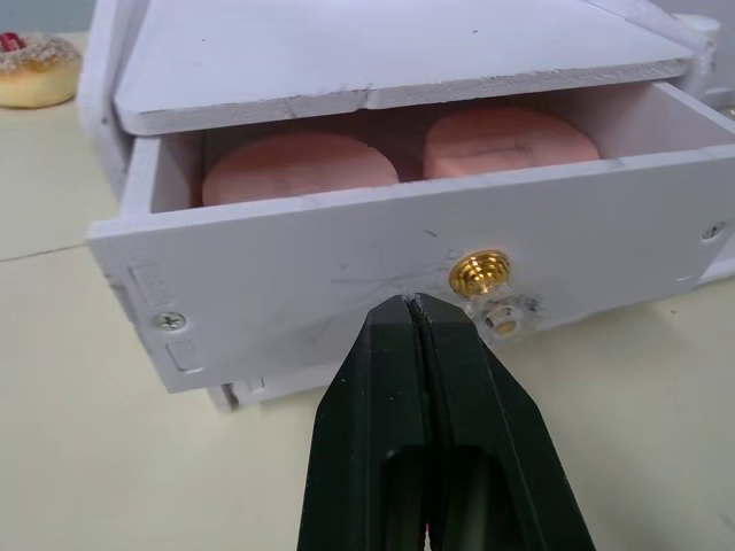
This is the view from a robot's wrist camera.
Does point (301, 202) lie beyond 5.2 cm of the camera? yes
